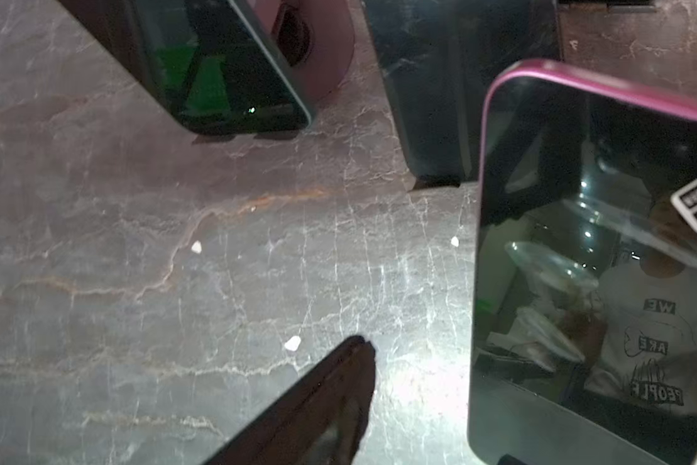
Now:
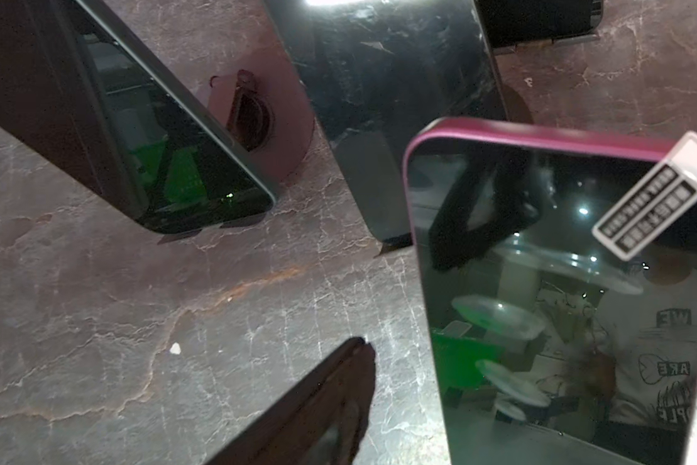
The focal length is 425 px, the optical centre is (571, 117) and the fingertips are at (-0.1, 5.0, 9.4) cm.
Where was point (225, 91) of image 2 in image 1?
[270, 4]
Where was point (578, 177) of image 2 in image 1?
[668, 141]
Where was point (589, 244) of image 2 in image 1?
[652, 214]
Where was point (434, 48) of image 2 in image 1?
out of view
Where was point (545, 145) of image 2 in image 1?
[642, 102]
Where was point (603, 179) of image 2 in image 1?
[691, 147]
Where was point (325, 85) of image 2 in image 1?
[386, 11]
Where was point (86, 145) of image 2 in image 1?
[127, 33]
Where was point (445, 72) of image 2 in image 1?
[508, 17]
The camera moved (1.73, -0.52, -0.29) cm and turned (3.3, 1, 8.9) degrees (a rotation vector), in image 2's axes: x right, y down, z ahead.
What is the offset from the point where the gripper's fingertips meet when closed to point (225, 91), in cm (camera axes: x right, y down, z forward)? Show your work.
In image 1: (270, 4)
Lens distortion: small
Corrected for the turn = (270, 4) rotated by (-3.3, -1, -8.9) degrees = (250, 77)
Shift in x = 250 - 225 = 25 px
Pixels from centre = 250 - 571 = -321 px
Depth = (focal length * move right - pixels from centre * move ahead) / shift = (425 * 1.73 - (-321) * (-0.29)) / 25 = (735.25 - 93.09) / 25 = 642.16 / 25 = 25.7 cm
Right of the camera = (x - centre x) * depth / focal length = (225 - 571) * 25.7 / 425 = -20.9 cm
Down from the camera = (y - centre y) * depth / focal length = (91 - 117) * 25.7 / 425 = -1.6 cm
From the fingertips = (right, down, depth) - fingertips = (-20.9, -1.6, 25.7) - (-0.1, 5.0, 9.4) = (-20.8, -6.6, 16.3) cm
Between the fingers? no
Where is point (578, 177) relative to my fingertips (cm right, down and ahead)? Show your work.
In image 1: (668, 141)
Lens distortion: small
Corrected for the turn = (668, 141) rotated by (-3.3, -1, -8.9) degrees = (665, 151)
Shift in x = 665 - 578 = 87 px
Pixels from centre = 665 - 571 = 94 px
Depth = (focal length * move right - pixels from centre * move ahead) / shift = (425 * 1.73 - 94 * (-0.29)) / 87 = (735.25 - (-27.26)) / 87 = 762.51 / 87 = 8.8 cm
Right of the camera = (x - centre x) * depth / focal length = (578 - 571) * 8.8 / 425 = 0.1 cm
Down from the camera = (y - centre y) * depth / focal length = (177 - 117) * 8.8 / 425 = 1.2 cm
From the fingertips = (right, down, depth) - fingertips = (0.1, 1.2, 8.8) - (-0.1, 5.0, 9.4) = (0.2, -3.8, -0.6) cm
Between the fingers? no
